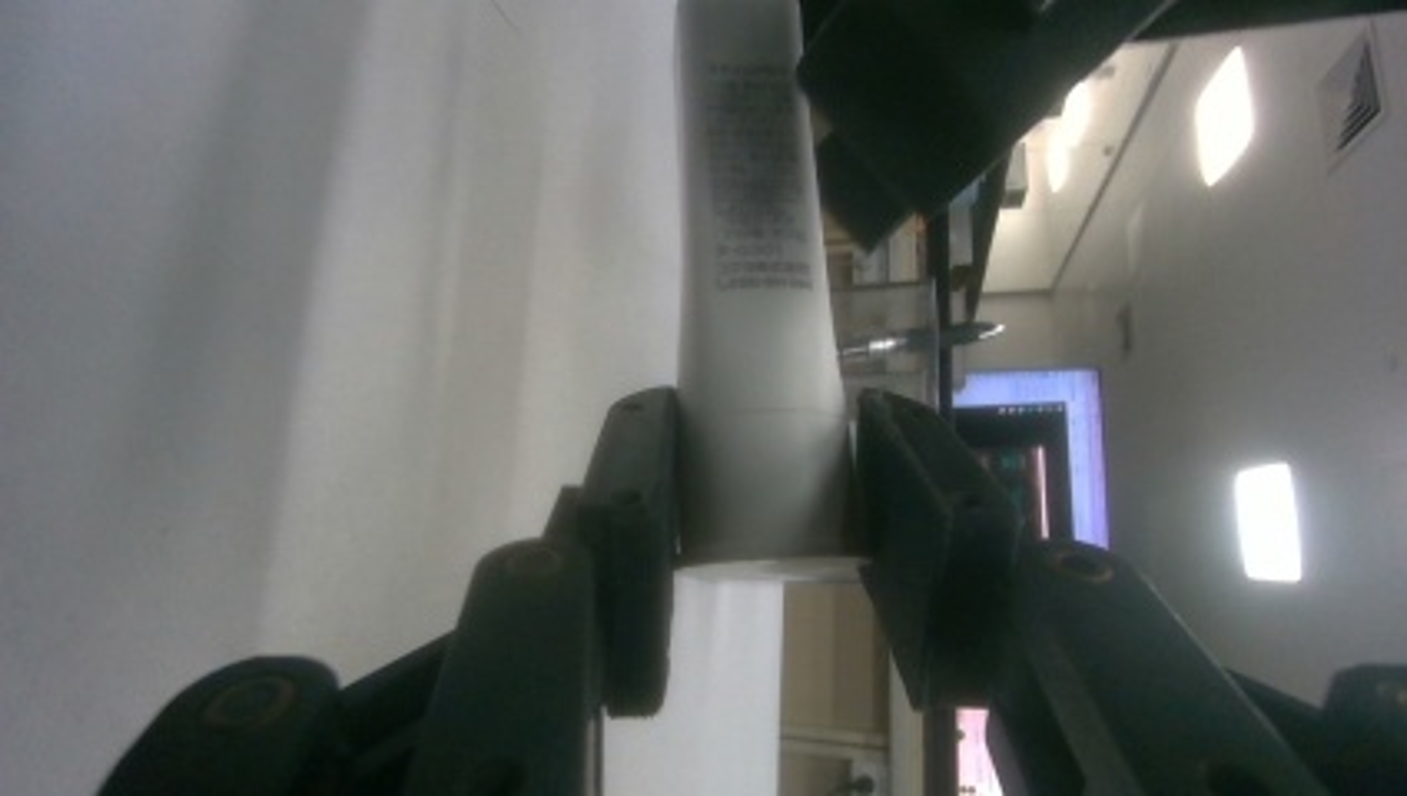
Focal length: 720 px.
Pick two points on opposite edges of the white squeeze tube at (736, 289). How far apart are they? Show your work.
Real span ≈ 1.8 cm
Edges: (686, 290), (829, 289)
Apparent span = √((829 - 686)² + (290 - 289)²) = 143 px
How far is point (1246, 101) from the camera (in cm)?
281.8
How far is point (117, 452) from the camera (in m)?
0.088
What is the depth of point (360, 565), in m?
0.126
